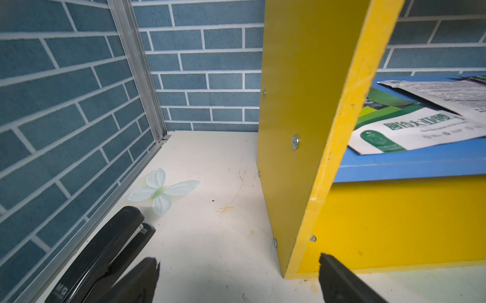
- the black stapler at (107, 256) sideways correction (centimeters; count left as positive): +13
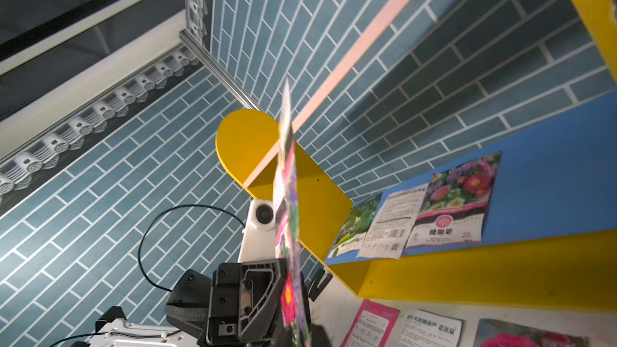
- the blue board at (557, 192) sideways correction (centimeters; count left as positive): -29
